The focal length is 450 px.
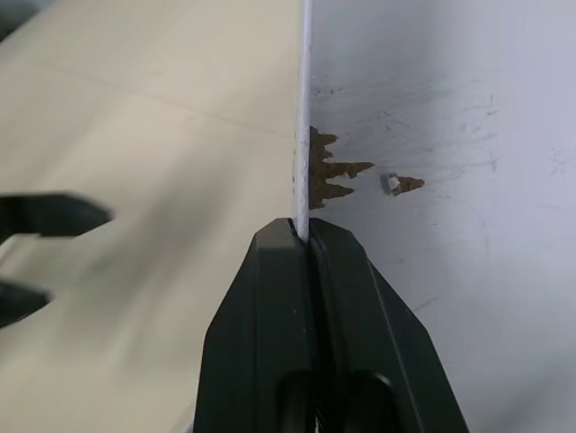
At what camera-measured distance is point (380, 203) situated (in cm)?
12.6

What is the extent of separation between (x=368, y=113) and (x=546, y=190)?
0.182 feet

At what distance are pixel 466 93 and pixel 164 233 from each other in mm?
238

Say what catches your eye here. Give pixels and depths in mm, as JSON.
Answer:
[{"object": "lid", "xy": [469, 180], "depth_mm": 132}]

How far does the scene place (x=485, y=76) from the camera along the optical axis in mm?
144

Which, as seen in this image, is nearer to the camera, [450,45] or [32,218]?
[450,45]

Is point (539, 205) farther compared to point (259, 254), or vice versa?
point (539, 205)

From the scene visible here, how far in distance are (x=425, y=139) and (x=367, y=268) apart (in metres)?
0.073

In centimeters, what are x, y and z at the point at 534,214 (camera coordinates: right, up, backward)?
(6.9, 0.1, -13.2)

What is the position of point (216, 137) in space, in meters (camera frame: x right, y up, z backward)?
(-0.060, 0.066, -0.373)

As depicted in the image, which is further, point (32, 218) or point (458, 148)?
point (32, 218)

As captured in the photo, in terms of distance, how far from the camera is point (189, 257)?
304mm

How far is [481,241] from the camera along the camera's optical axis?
127 mm

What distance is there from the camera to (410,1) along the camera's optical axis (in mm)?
152

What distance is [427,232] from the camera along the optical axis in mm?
126

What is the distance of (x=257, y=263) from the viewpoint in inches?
3.02

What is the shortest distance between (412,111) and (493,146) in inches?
1.01

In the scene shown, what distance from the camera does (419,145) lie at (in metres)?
0.133
